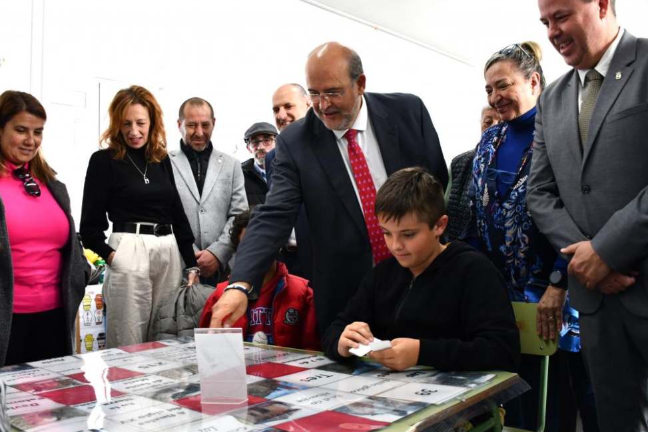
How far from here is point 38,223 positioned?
2.36m

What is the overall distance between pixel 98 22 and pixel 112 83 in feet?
1.25

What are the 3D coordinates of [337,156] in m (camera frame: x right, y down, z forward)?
(0.04, -0.20, 2.02)

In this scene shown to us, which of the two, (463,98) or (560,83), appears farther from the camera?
(463,98)

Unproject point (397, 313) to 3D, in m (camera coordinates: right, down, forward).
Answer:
(0.20, 0.26, 1.65)

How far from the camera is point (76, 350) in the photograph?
3244mm

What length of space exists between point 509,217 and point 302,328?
0.85 m

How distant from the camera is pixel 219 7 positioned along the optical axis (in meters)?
4.68

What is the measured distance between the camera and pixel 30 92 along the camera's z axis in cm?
352

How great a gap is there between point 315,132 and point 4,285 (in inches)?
49.9

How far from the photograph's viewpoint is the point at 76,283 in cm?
243

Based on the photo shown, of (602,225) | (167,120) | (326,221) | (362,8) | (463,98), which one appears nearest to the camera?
(602,225)

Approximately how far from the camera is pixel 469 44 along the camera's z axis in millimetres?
7524

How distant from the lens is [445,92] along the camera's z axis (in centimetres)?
778

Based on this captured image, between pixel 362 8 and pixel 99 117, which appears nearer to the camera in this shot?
pixel 99 117

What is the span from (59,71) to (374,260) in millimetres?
2614

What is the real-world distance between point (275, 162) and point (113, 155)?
106 cm

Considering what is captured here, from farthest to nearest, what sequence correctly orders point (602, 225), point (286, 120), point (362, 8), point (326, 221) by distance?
point (362, 8) > point (286, 120) > point (326, 221) > point (602, 225)

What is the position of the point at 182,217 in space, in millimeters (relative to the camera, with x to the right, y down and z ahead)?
(-681, 10, 2938)

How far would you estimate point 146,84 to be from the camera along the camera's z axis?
4.14m

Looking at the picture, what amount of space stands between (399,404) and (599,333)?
2.65ft

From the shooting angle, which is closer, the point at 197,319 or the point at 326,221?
the point at 326,221

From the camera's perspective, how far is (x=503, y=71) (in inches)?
85.2
